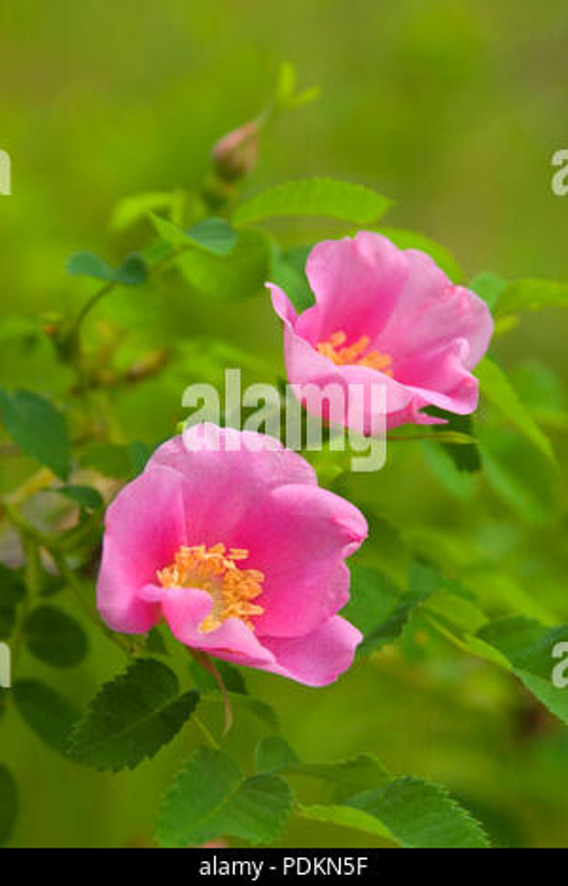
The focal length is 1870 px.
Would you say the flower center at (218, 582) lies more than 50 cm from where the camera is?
no
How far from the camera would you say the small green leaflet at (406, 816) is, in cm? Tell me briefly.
31.9 cm or so.
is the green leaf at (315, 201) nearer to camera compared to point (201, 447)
no
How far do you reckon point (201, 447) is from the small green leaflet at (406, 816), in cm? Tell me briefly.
About 7.3 cm, straight-line.
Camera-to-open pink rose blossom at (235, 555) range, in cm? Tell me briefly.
Around 33.8 cm.
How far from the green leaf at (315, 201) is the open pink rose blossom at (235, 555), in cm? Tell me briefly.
8.7 cm
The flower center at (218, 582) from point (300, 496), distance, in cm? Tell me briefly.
Just about 2.3 cm.
